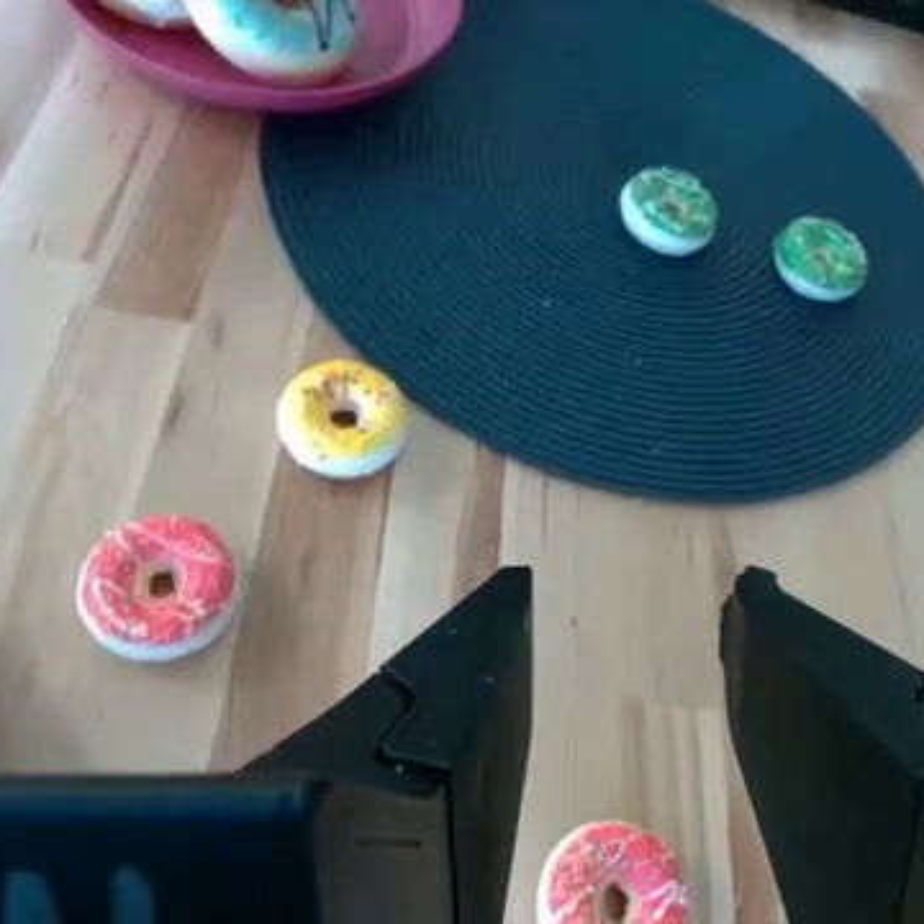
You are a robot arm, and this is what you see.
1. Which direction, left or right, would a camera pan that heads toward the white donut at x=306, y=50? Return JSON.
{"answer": "left"}
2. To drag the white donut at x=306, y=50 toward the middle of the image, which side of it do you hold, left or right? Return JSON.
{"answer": "right"}
